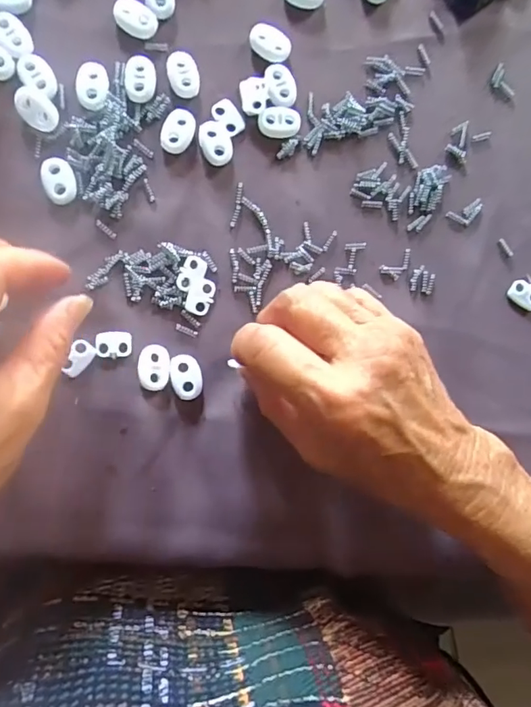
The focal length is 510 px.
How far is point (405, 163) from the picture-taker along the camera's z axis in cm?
28.3

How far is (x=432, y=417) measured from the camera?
8.39 inches

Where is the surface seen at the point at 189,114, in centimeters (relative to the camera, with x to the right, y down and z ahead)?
(-3.9, -12.4, 26.3)

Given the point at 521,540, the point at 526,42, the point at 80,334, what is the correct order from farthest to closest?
the point at 526,42 → the point at 80,334 → the point at 521,540

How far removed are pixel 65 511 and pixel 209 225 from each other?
0.161 meters

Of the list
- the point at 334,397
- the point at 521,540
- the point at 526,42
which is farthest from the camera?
the point at 526,42

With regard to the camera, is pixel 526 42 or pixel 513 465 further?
pixel 526 42

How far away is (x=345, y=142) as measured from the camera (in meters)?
0.280

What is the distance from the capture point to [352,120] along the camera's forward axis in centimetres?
27.8

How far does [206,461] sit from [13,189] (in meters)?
0.168

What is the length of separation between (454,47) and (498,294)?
14.2 centimetres

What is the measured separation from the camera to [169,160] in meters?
0.265

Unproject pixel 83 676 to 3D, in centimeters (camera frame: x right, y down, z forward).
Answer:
(-7.8, 13.8, 21.8)

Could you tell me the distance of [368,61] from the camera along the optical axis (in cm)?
28.1

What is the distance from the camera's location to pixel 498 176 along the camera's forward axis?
29.0cm

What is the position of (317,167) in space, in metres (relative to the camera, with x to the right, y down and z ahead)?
(0.028, -0.101, 0.277)

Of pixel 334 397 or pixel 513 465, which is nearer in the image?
pixel 334 397

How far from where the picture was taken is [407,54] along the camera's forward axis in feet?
0.931

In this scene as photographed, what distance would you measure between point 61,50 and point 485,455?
284mm

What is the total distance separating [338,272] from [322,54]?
11.9 centimetres

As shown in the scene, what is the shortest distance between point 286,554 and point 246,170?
0.203 meters

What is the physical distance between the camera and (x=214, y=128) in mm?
266

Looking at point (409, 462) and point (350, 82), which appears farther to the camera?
point (350, 82)
